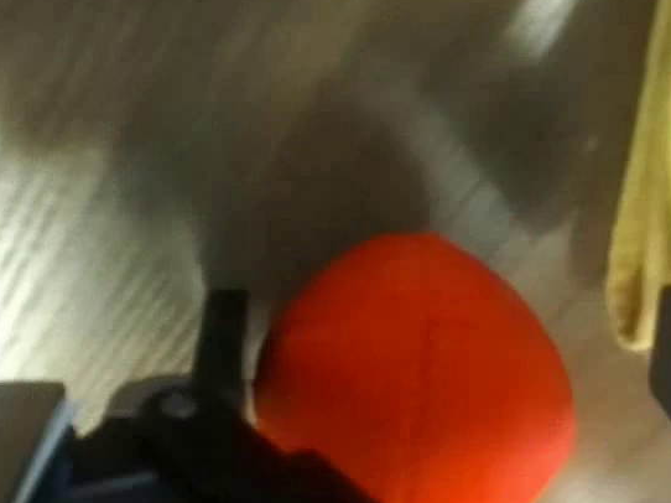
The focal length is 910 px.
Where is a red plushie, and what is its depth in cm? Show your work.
Position in the image: (422, 380)
Edge pixels: (292, 299), (562, 468)
Apparent span = √((562 - 292)² + (468 - 299)²) = 319 px
True span ≈ 5.1 cm
Distance from the camera = focal length × true span / apparent span = 910 × 5.1 / 319 = 14.5 cm
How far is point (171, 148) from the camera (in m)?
0.139
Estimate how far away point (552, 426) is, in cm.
14.2
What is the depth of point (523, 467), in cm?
14.0
